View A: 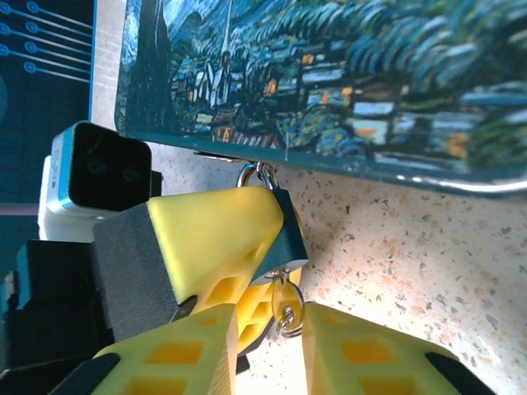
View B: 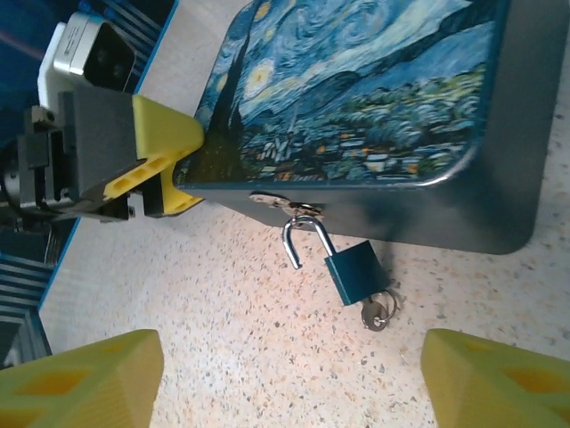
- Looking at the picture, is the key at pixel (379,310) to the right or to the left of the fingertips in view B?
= right
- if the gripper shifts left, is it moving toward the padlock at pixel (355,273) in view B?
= no
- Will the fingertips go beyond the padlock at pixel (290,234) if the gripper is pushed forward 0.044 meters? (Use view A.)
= yes
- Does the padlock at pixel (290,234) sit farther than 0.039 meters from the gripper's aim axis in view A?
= no
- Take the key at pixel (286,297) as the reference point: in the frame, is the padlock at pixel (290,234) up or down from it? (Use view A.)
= up
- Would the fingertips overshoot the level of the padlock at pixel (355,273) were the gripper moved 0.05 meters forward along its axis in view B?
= no
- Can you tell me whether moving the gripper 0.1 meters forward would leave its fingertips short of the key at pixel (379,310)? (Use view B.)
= no
